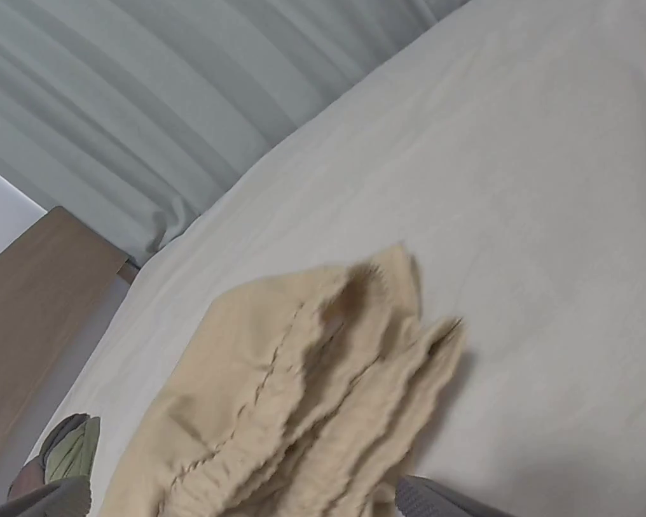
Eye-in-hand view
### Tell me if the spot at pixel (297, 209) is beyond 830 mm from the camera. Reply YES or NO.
NO

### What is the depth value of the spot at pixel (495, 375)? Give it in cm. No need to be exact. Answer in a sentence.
From the viewpoint of this photo, the spot at pixel (495, 375) is 13 cm away.

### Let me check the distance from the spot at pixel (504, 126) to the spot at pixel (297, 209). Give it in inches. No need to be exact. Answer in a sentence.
The vector from the spot at pixel (504, 126) to the spot at pixel (297, 209) has a length of 11 in.

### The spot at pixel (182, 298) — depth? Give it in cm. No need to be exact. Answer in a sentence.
The range from the camera to the spot at pixel (182, 298) is 55 cm.

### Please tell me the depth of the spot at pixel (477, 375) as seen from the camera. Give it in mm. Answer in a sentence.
Looking through the camera, the spot at pixel (477, 375) is about 140 mm away.

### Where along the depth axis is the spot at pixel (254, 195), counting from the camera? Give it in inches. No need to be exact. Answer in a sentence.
The spot at pixel (254, 195) is at a depth of 29 in.

